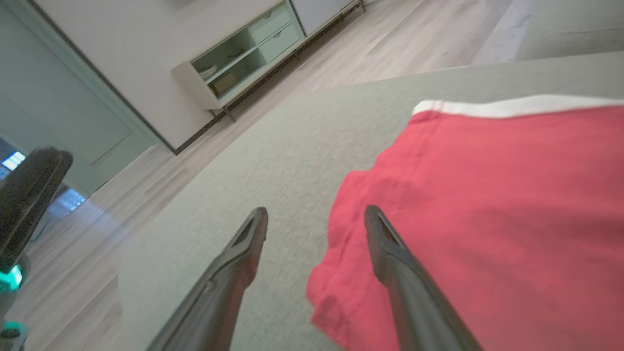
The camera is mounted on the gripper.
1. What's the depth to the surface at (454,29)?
1.23 meters
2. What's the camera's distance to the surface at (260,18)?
1.77 meters
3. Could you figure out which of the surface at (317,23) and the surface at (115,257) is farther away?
the surface at (317,23)
